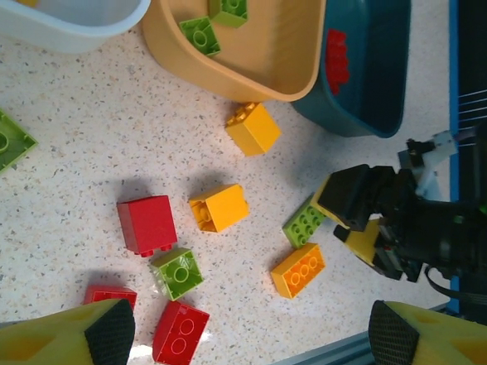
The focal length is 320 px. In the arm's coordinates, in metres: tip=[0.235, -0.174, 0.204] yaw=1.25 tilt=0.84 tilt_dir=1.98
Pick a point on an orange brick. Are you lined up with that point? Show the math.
Orange brick: pixel (298, 270)
Spot straight below the gripper: (90, 252)
Error right in the image ≈ 0.205 m
Error up in the image ≈ -0.031 m
Image right, in the arm's axes = (cos(yaw), sin(yaw)) = (cos(1.25), sin(1.25)) = (0.315, 0.949)
Image up, in the arm's axes = (-sin(yaw), cos(yaw)) = (-0.949, 0.315)
Move = error right × image right + error up × image up = 0.205 × (0.315, 0.949) + (-0.031) × (-0.949, 0.315) = (0.094, 0.185) m
Goal = tip + move = (0.235, -0.174) + (0.094, 0.185) = (0.329, 0.011) m
Distance to move = √(0.094² + 0.185²) = 0.208 m
Lined up (within 0.02 m)? 0.208 ≥ 0.02, so no
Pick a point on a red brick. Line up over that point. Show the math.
Red brick: pixel (180, 333)
Spot straight below the gripper: (90, 252)
Error right in the image ≈ 0.065 m
Error up in the image ≈ -0.069 m
Image right, in the arm's axes = (cos(yaw), sin(yaw)) = (cos(1.25), sin(1.25)) = (0.315, 0.949)
Image up, in the arm's axes = (-sin(yaw), cos(yaw)) = (-0.949, 0.315)
Move = error right × image right + error up × image up = 0.065 × (0.315, 0.949) + (-0.069) × (-0.949, 0.315) = (0.086, 0.040) m
Goal = tip + move = (0.235, -0.174) + (0.086, 0.040) = (0.321, -0.134) m
Distance to move = √(0.086² + 0.040²) = 0.095 m
Lined up before the move (within 0.02 m)? 0.095 ≥ 0.02, so no
